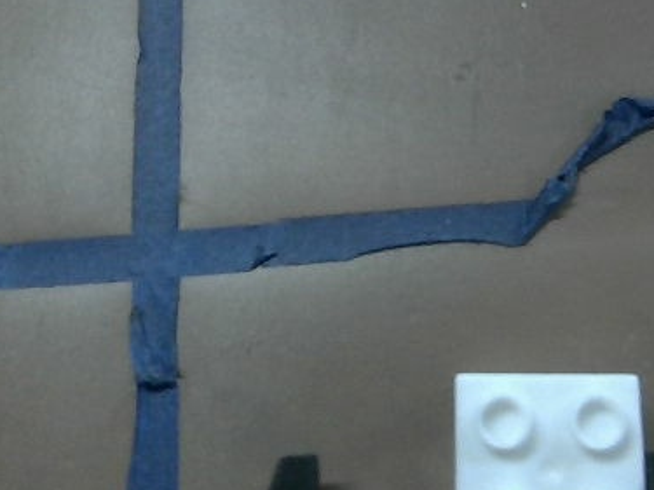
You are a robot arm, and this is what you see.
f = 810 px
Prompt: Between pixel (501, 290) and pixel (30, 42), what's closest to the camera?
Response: pixel (501, 290)

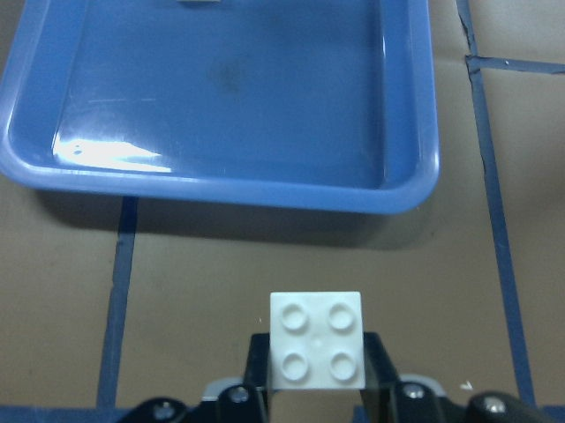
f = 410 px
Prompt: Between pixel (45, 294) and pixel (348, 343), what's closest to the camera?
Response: pixel (348, 343)

